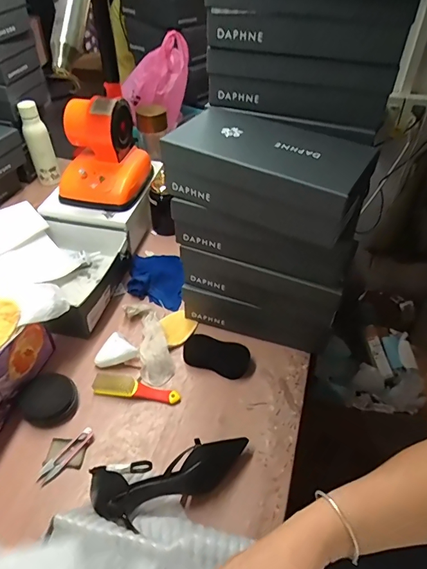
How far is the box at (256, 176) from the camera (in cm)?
66.1
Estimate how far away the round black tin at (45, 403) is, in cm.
71.8
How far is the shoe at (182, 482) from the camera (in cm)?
61.1
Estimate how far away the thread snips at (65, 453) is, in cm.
66.9
